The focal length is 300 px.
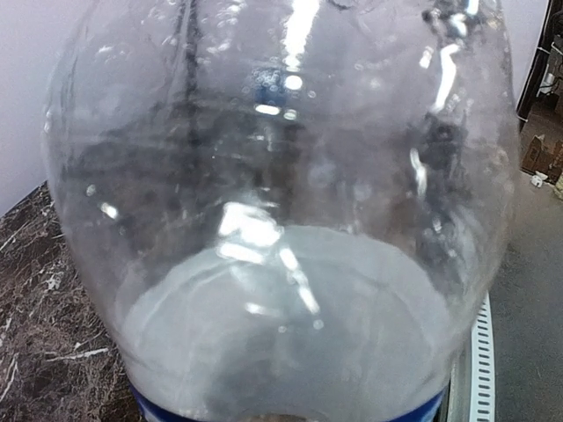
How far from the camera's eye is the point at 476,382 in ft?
0.86

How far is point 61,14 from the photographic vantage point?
16.39 inches

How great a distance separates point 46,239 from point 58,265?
7.1 cm

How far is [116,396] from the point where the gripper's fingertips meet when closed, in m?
0.26

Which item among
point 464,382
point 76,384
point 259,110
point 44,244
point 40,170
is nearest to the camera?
point 259,110

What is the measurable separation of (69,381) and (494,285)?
0.59 meters

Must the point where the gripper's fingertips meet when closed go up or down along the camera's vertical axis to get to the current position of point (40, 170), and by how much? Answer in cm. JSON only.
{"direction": "up", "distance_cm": 14.4}

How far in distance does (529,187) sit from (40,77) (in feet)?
3.92

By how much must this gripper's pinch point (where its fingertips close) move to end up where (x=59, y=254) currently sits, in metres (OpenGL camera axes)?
(-0.324, -0.009, -0.278)

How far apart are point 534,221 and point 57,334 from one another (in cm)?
88.8

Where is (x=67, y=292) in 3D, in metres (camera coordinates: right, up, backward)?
(-0.275, -0.106, -0.327)

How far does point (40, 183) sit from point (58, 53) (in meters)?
0.28

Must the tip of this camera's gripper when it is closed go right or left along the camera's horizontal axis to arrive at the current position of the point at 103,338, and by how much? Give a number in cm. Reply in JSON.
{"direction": "left", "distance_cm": 20.0}

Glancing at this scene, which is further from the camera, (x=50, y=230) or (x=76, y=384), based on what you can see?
(x=50, y=230)

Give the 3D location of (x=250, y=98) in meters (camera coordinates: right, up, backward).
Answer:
(-0.018, 0.085, -0.216)

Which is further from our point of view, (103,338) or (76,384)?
(103,338)

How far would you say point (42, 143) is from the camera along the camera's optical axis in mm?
492

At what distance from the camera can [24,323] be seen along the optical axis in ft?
0.91

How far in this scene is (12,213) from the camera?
0.42m

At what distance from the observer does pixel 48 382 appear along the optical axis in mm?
232

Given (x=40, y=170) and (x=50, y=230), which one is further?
(x=40, y=170)

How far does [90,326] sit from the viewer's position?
297 millimetres

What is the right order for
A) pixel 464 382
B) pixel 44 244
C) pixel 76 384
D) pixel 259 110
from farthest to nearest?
pixel 44 244 → pixel 464 382 → pixel 76 384 → pixel 259 110

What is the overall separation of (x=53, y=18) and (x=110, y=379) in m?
0.65

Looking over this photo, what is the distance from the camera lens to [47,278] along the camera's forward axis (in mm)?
336

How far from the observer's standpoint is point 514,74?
567mm

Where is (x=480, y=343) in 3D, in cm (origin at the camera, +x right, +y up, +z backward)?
(26.9, -17.1, -30.3)
